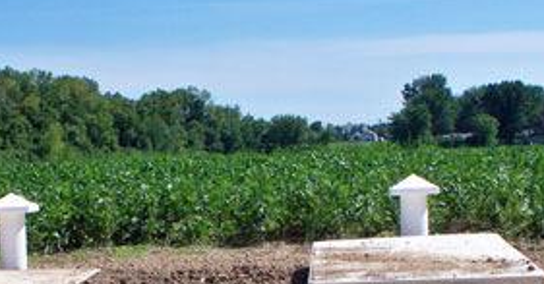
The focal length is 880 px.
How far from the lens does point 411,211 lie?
25.6ft

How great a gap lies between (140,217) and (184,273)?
568cm

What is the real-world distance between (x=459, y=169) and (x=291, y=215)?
3.28 m

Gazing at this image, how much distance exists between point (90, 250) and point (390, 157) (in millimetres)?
6932

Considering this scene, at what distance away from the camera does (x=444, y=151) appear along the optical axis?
18.7 metres

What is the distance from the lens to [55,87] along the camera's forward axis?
77.7 m

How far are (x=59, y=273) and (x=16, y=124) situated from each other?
6131cm

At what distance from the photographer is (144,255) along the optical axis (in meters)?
11.2

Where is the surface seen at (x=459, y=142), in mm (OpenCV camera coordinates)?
(7751, 21, 36585)

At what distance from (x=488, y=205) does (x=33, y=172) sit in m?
8.81

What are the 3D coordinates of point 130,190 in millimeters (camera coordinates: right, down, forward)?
(-2119, 727, 13073)

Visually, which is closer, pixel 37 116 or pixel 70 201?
pixel 70 201

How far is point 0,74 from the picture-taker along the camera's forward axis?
74.8 metres

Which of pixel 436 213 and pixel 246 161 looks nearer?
pixel 436 213

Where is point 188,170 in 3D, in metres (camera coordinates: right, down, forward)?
(-1.57, 0.55, 16.47)

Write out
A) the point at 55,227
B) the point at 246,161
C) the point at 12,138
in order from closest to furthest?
the point at 55,227 → the point at 246,161 → the point at 12,138

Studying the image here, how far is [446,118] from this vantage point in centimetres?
5297

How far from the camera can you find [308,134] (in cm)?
3529

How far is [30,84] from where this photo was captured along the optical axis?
78.9 meters

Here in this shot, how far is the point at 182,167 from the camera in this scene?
17426 mm

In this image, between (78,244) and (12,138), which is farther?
(12,138)

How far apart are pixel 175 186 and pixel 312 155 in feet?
18.9

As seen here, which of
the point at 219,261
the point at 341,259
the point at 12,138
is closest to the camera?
the point at 341,259
